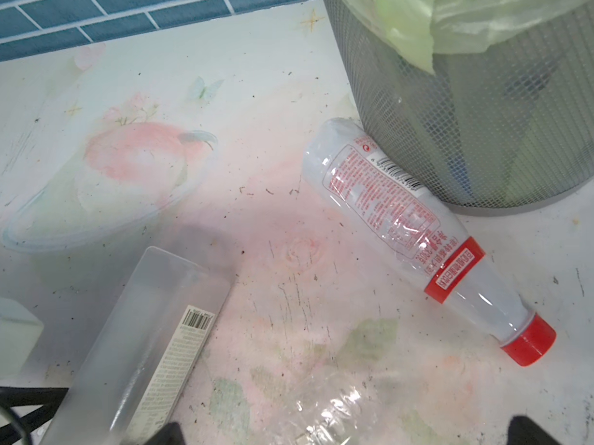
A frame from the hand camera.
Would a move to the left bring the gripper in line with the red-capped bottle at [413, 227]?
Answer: No
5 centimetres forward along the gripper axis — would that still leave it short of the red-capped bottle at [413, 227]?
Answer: Yes
